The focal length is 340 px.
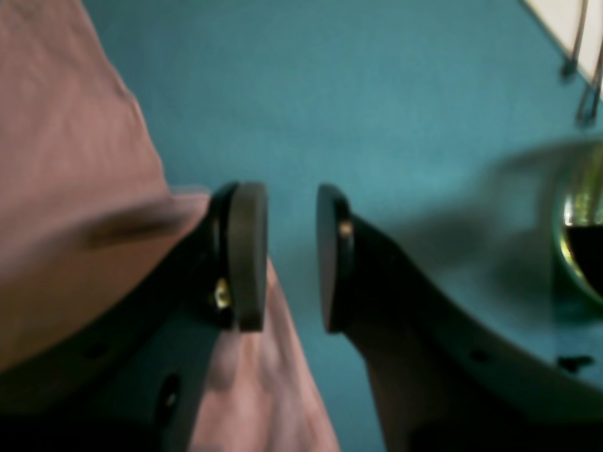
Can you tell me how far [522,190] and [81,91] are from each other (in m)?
0.242

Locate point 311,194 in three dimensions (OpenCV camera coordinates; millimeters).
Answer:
(5, -17, 183)

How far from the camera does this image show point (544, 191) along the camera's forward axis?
0.200m

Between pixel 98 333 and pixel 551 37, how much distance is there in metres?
0.264

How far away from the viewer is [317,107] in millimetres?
185

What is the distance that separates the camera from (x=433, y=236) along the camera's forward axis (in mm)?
191

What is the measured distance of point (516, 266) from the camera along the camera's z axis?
0.196 meters

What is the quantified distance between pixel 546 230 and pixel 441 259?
64 millimetres

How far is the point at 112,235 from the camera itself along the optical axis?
0.551 ft

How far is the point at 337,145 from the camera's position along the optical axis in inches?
7.32

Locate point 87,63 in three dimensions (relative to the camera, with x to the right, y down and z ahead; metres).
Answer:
(-0.109, -0.083, 0.170)

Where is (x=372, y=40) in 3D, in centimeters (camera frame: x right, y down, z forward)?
(3.9, -10.1, 18.9)

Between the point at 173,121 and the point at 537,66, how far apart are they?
20.7 cm

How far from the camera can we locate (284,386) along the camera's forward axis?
0.179 metres

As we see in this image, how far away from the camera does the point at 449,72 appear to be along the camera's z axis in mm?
195

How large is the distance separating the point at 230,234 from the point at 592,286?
0.653ft

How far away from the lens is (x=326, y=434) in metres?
0.180

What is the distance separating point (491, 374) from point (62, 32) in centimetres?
22.5
